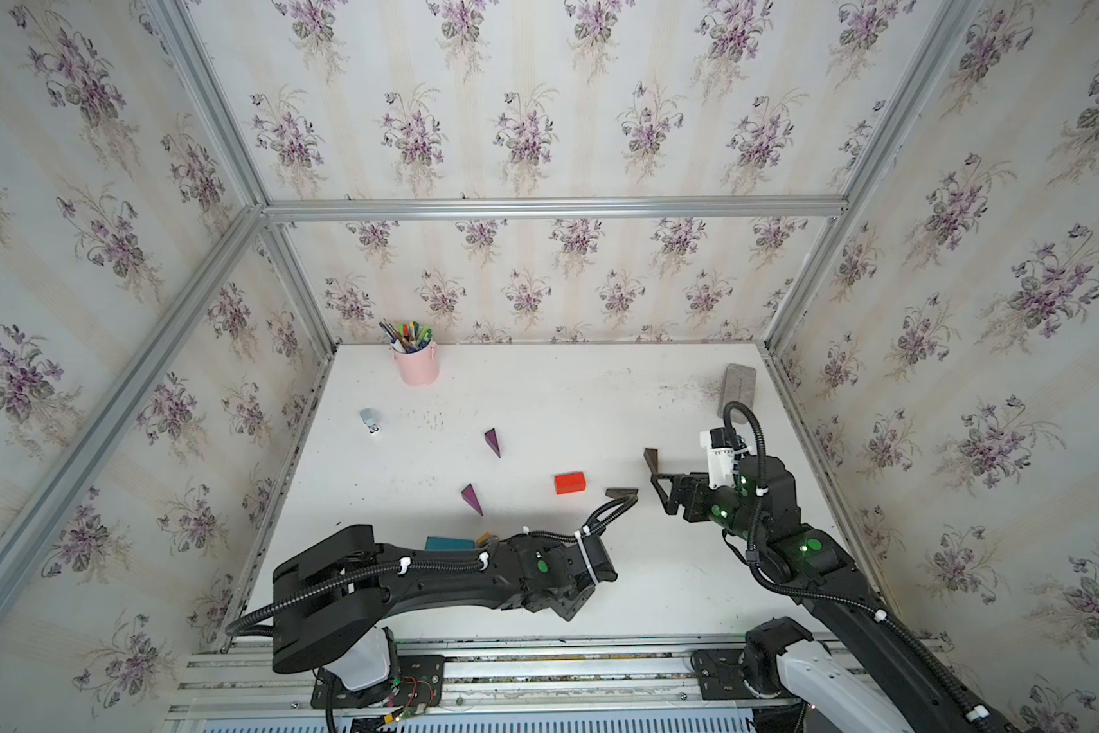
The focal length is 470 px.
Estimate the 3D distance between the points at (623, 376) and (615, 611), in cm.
55.1
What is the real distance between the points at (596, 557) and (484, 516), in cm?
36.1
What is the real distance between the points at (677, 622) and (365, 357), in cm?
92.2
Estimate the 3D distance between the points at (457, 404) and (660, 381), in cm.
49.6
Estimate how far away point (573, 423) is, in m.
1.086
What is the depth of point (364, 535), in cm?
45.9
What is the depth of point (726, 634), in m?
0.802
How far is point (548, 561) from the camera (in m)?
0.626
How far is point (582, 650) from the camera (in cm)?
77.5
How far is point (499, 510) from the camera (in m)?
0.927
